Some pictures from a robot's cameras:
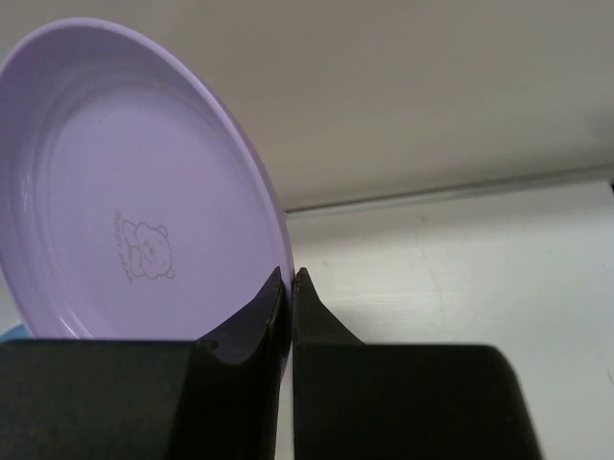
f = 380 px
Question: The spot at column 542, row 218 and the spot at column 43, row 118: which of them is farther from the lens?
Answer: the spot at column 542, row 218

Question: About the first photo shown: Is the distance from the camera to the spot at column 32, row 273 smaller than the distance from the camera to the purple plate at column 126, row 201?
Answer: no

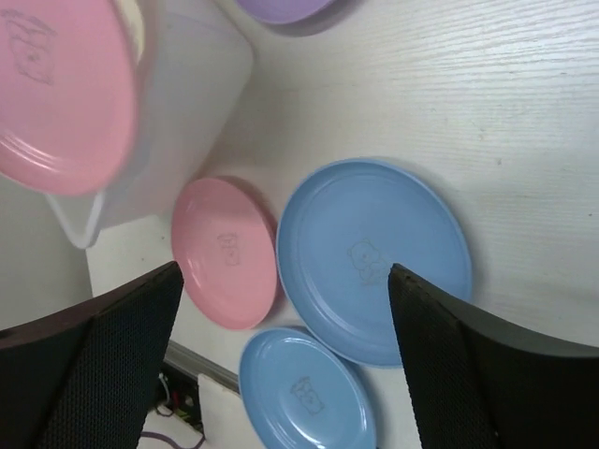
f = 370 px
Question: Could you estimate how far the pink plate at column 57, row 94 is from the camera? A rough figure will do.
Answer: 27 cm

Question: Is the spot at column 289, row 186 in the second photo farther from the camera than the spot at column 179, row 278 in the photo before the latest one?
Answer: yes

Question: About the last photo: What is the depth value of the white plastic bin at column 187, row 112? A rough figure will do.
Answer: 36 cm

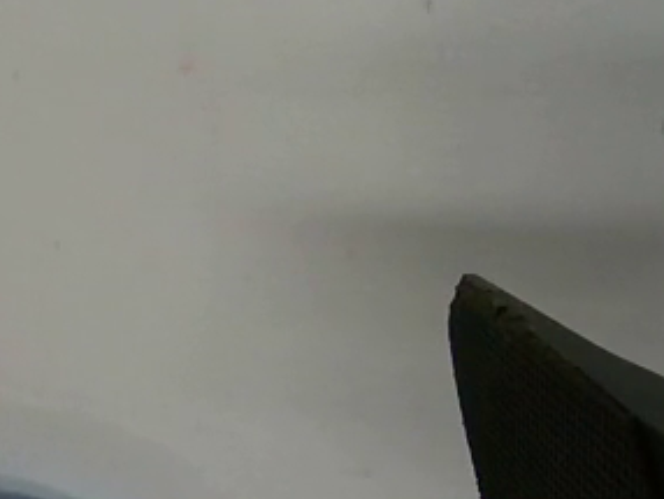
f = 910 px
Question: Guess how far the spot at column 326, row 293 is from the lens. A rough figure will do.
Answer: 30 cm

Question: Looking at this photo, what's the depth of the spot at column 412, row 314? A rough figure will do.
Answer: 29 cm

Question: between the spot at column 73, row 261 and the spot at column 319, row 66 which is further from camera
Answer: the spot at column 73, row 261

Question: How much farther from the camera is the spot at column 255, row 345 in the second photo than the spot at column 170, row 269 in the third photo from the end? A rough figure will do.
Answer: 28 cm

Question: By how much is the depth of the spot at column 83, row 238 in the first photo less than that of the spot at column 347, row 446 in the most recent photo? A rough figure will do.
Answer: 11 cm

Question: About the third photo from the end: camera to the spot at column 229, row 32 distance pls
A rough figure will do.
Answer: 27 cm

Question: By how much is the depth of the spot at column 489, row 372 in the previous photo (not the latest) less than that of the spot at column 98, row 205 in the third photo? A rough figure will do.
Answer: 24 cm

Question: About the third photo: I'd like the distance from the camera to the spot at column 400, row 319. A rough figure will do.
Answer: 29 cm

